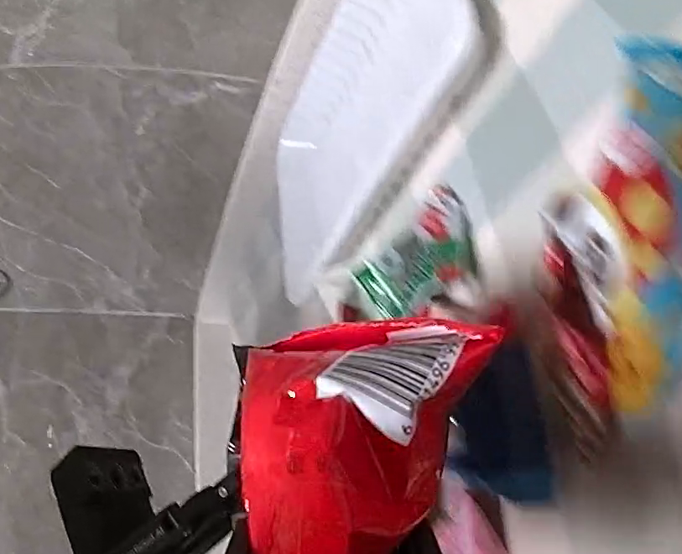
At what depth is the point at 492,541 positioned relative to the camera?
7.60 inches

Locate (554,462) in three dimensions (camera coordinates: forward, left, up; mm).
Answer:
(172, -81, -66)

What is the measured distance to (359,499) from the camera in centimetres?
9.5

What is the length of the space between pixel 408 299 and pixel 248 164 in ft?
1.074

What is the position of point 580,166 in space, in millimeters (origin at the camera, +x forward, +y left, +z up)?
(182, -91, 47)

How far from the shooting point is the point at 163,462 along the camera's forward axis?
0.684m

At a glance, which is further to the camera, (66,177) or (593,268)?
(66,177)

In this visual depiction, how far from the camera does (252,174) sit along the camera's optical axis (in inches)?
21.96

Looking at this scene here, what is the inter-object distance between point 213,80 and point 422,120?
0.912 feet

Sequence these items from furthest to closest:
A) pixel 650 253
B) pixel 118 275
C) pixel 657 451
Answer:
pixel 118 275 > pixel 657 451 > pixel 650 253

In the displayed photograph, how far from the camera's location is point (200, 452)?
70.4 cm

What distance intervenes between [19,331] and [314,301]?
0.552 m

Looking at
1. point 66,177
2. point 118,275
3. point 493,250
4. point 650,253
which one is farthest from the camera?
point 118,275

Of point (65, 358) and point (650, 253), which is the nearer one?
point (650, 253)

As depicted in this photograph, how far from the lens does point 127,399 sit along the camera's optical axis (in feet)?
2.344

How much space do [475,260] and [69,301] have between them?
27.30 inches

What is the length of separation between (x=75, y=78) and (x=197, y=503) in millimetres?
395

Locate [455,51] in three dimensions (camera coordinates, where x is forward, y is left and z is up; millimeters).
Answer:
(221, -52, 107)

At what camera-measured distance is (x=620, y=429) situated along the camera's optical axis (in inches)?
5.79

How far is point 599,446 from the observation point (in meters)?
0.154

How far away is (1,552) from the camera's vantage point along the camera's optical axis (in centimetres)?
51.9

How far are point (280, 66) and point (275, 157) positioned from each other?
115mm

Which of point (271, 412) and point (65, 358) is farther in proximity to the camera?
point (65, 358)
